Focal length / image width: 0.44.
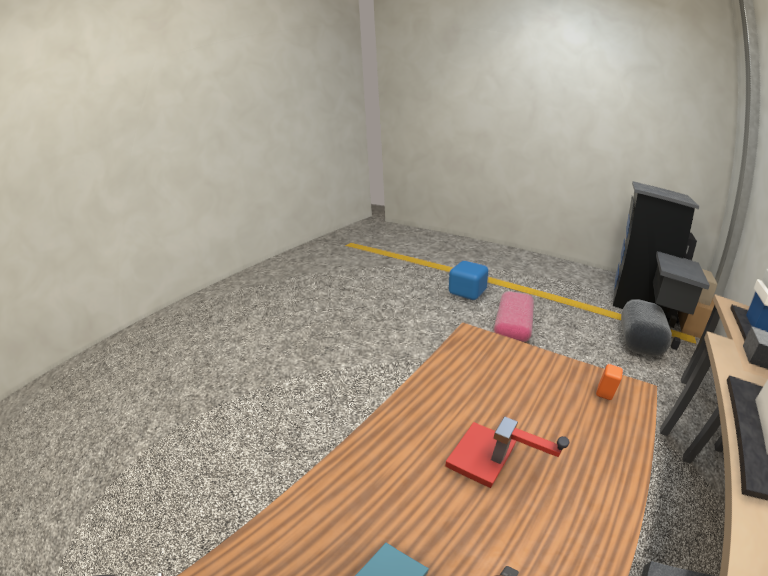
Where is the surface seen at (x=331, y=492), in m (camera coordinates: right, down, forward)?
(-0.125, 0.486, 0.695)

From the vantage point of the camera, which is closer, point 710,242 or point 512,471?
point 512,471

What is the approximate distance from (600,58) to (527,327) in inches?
115.38

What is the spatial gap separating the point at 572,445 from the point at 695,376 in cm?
122.7

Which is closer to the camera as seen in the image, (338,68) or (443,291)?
(443,291)

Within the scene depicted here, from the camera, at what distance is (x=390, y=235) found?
4605mm

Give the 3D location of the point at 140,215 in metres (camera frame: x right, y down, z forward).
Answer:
(-2.387, -0.711, 2.662)

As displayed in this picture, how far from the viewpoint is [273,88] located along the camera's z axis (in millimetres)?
3408

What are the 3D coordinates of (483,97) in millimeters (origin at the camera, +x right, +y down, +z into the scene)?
(1181, -2260, 3452)

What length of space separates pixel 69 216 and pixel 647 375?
491.4 centimetres

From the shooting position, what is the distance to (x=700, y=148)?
83.96 inches

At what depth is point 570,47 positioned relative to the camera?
2.562 metres

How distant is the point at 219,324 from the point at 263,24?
3.435 m

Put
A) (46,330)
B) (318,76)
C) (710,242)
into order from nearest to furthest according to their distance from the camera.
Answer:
1. (46,330)
2. (710,242)
3. (318,76)

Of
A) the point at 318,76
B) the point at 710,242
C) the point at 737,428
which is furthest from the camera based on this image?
the point at 318,76

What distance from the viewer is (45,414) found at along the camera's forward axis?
1.613 m

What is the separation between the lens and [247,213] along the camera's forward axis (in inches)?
145.25

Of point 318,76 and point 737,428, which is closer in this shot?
point 737,428

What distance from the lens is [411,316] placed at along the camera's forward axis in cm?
279.0

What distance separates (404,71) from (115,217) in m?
3.878

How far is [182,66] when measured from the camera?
2.468 metres

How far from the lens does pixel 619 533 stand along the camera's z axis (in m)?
0.489

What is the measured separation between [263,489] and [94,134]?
3192 millimetres
